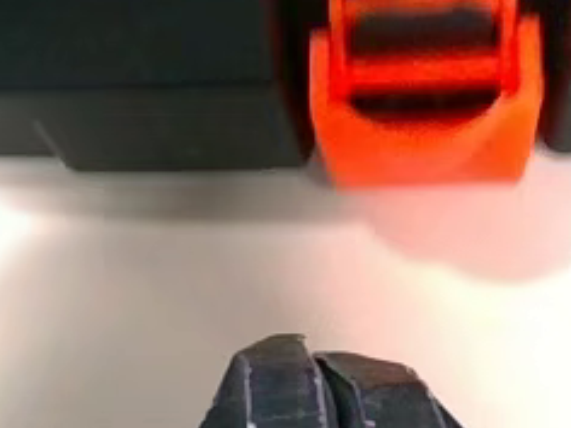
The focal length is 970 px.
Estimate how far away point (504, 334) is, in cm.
14.2
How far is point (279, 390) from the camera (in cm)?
7.8
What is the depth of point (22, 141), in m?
0.157
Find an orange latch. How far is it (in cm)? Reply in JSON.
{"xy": [407, 114], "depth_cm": 12.7}
